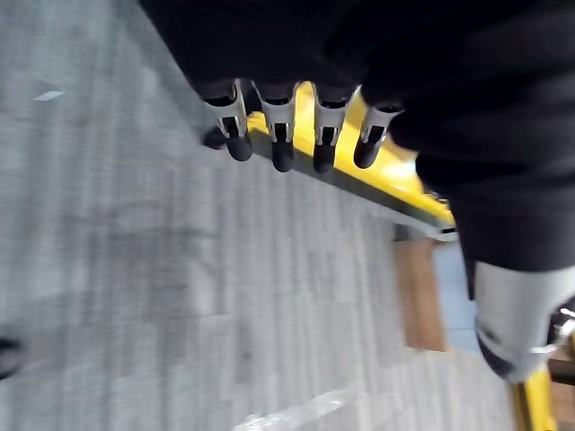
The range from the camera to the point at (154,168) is 24 inches.
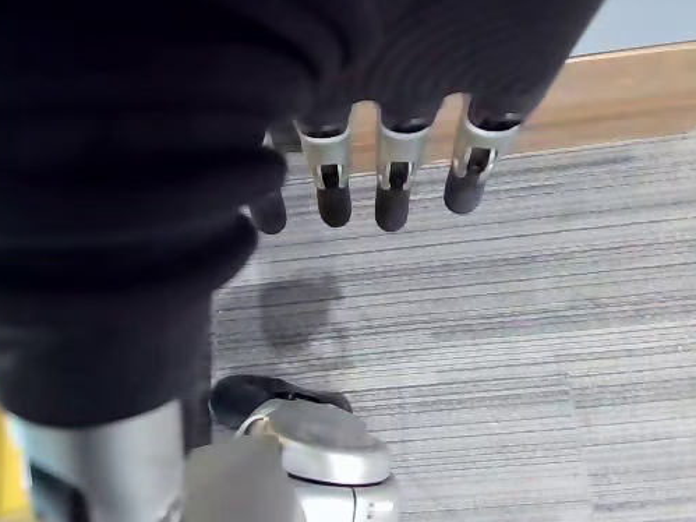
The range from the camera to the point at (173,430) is 4 inches.
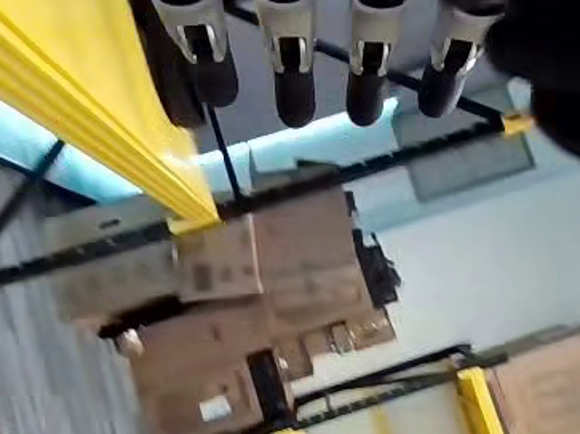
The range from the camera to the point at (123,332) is 65 inches.
